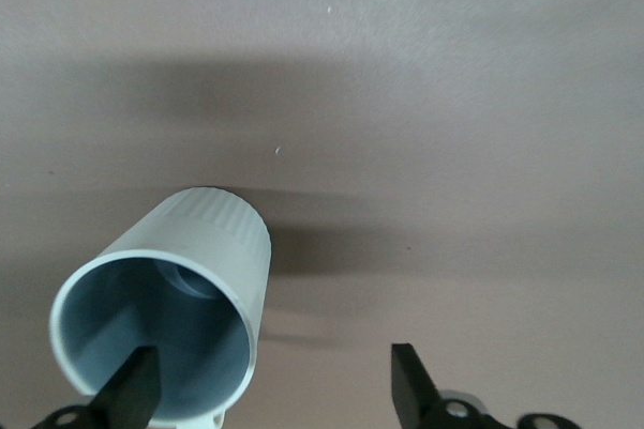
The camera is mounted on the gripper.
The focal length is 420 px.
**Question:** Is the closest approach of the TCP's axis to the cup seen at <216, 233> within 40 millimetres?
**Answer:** nope

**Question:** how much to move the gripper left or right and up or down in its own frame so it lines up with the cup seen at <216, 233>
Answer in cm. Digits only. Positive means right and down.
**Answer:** (-2.7, -4.3)

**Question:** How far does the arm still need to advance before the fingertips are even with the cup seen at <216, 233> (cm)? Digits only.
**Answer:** 2.6

